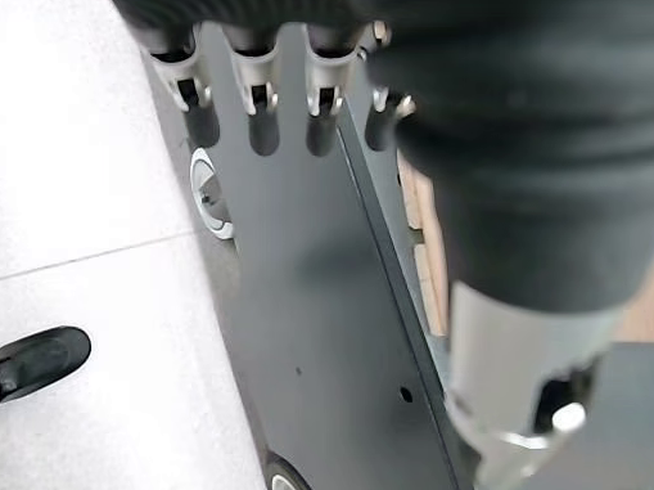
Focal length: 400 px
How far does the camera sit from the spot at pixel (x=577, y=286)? It's 60 mm away.
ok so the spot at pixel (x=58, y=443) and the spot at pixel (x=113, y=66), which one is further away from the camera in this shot The spot at pixel (x=113, y=66).
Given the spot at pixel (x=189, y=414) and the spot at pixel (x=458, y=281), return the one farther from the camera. My answer is the spot at pixel (x=189, y=414).
